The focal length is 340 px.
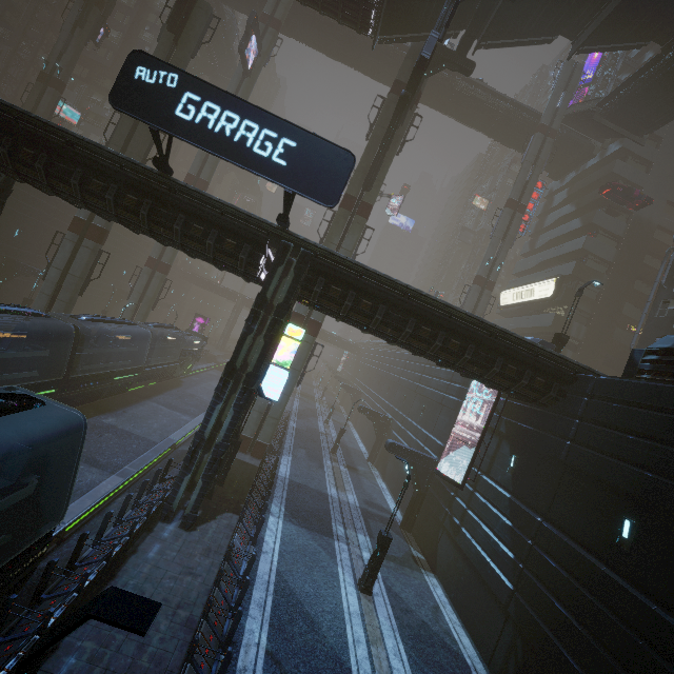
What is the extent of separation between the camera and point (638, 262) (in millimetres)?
36125

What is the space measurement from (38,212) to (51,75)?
1298 centimetres

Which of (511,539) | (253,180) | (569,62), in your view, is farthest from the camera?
(253,180)

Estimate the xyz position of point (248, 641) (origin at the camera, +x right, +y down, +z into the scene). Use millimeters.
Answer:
(-2579, 8835, 9766)

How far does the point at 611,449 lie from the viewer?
452 inches

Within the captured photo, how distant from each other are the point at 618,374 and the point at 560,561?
33195 millimetres

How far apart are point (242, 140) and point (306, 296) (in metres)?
5.75

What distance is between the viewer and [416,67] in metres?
18.6

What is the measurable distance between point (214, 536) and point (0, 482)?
342 inches

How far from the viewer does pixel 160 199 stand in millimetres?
12773

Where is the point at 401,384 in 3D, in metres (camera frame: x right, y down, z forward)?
(6.83, 5.05, 35.53)

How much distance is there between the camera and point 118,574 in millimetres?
10125

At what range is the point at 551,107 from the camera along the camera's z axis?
1435 inches

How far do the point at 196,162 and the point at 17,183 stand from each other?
14857 millimetres

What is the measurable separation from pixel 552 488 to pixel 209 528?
13.9 m

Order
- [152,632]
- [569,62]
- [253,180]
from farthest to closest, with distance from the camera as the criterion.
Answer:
[253,180] → [569,62] → [152,632]

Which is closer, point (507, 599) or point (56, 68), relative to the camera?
point (507, 599)

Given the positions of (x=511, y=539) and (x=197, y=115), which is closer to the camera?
(x=197, y=115)

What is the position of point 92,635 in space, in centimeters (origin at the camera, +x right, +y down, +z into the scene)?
(-598, 730, 823)

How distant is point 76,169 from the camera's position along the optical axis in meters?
12.5

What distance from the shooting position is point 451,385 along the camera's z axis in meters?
24.7

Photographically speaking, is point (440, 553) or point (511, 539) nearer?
point (511, 539)

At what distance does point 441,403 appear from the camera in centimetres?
2514
